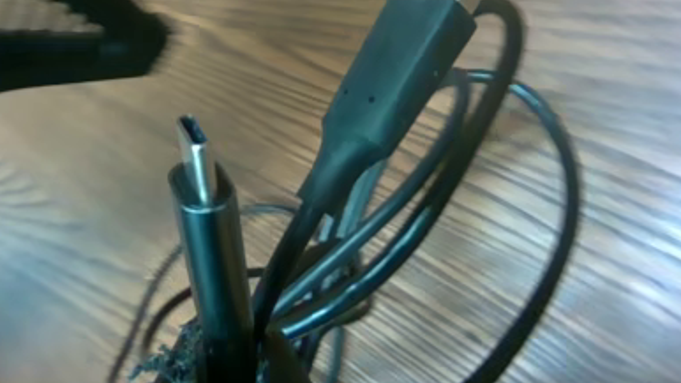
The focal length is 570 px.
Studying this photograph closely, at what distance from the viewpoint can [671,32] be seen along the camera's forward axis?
225 mm

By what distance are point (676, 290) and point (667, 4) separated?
0.339ft

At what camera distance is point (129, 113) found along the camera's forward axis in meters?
0.38

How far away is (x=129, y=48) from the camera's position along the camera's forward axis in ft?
0.43

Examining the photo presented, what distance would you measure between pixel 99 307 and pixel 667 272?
0.31 meters

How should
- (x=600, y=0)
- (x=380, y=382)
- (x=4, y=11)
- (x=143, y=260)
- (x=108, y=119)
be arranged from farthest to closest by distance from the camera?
(x=108, y=119) → (x=143, y=260) → (x=380, y=382) → (x=600, y=0) → (x=4, y=11)

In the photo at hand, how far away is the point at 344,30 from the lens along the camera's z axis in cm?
29.7

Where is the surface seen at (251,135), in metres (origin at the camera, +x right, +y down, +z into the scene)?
(-0.051, -0.032, 0.320)

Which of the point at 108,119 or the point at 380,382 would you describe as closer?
the point at 380,382

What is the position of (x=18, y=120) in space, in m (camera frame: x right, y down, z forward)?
(-0.277, -0.060, 0.455)

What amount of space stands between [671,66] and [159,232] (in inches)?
10.65

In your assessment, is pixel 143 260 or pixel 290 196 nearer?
pixel 290 196

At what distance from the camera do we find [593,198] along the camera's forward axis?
23.1 cm

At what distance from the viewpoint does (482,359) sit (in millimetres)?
243

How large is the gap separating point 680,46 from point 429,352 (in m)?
0.15

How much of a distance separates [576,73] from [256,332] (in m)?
0.20

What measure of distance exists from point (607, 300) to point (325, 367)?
0.12 m

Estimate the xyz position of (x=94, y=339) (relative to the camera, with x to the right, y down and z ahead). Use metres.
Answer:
(-0.161, 0.098, 0.363)

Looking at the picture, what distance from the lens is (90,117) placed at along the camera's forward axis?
401 millimetres

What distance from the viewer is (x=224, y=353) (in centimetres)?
8.2

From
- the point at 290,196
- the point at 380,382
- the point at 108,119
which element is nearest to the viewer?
the point at 380,382

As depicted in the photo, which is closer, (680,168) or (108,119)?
(680,168)

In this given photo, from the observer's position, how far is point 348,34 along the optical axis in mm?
295
